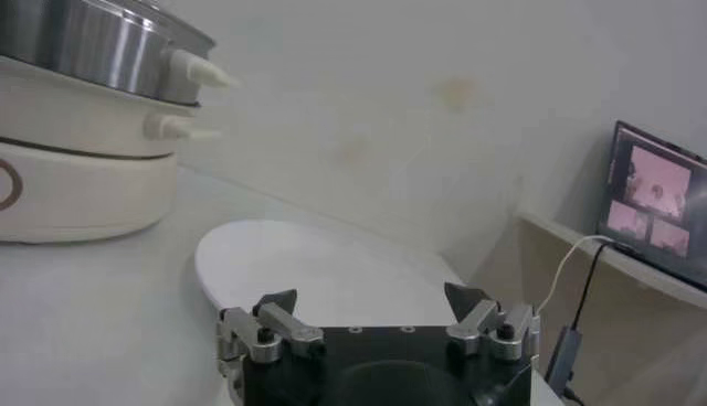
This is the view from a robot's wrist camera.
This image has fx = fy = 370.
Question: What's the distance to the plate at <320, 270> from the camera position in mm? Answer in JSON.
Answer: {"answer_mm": 473}

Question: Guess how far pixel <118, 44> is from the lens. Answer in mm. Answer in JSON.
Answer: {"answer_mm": 290}

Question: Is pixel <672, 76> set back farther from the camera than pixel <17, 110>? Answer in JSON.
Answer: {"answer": true}

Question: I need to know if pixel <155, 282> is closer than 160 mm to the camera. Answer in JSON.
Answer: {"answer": false}

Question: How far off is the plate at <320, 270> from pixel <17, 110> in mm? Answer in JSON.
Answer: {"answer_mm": 329}

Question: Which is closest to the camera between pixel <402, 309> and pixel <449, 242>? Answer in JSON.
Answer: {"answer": "pixel <402, 309>"}

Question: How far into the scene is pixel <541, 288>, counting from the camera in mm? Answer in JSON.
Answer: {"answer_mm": 833}

